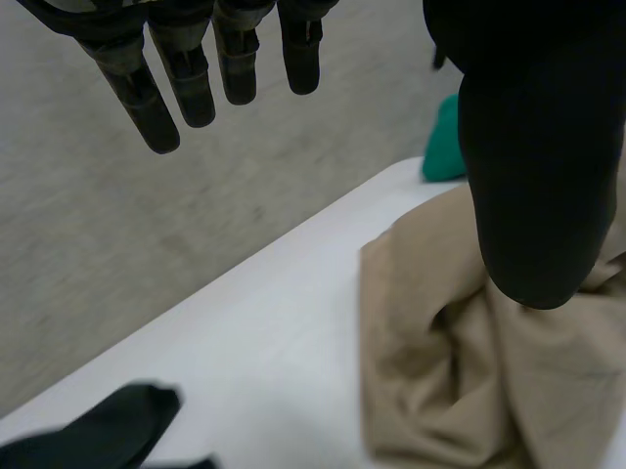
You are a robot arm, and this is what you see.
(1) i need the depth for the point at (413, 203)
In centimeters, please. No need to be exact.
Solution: 66
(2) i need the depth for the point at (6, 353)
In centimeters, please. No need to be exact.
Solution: 58
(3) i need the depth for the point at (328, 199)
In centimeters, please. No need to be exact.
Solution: 89
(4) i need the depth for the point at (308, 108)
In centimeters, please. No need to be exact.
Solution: 83
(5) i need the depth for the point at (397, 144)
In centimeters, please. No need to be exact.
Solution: 100
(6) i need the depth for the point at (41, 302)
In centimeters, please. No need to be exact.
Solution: 59
